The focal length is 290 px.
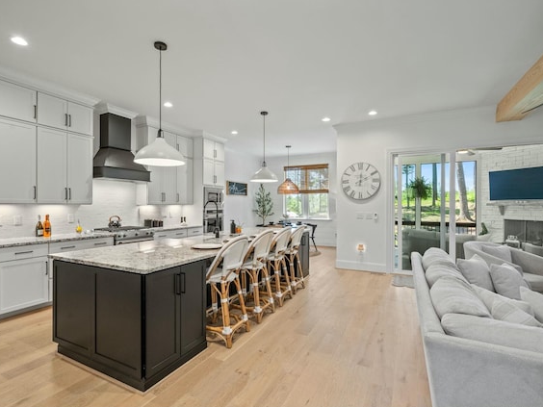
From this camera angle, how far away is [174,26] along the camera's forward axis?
2.48 meters

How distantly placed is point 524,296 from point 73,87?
196 inches

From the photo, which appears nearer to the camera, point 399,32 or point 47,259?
point 399,32

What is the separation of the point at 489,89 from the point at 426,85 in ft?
3.07

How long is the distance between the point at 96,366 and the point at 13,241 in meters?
2.17

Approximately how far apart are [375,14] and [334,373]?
9.34 feet

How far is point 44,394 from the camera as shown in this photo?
1.90 m

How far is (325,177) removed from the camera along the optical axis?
863 cm

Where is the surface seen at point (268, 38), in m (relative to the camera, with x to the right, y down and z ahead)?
(-0.03, -1.52, 2.68)

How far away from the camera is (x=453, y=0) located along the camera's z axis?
7.28 ft

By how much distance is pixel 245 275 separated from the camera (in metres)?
3.92

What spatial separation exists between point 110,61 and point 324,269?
4701 millimetres

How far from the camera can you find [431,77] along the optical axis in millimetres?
3553

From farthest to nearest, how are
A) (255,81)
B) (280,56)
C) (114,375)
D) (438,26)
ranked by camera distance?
(255,81)
(280,56)
(438,26)
(114,375)

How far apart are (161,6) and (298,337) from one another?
10.1 ft

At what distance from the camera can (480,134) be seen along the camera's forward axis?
4.72 metres

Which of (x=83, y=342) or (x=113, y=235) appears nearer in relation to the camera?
(x=83, y=342)

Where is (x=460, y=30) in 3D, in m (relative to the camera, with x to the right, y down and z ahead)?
(1.65, -1.52, 2.59)

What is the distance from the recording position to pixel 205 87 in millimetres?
3764

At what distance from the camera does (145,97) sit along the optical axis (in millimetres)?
4111

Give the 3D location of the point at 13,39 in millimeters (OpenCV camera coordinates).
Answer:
(-2387, -1516, 2619)

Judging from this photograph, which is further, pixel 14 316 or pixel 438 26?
pixel 14 316

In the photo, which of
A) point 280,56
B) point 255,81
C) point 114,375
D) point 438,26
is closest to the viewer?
point 114,375
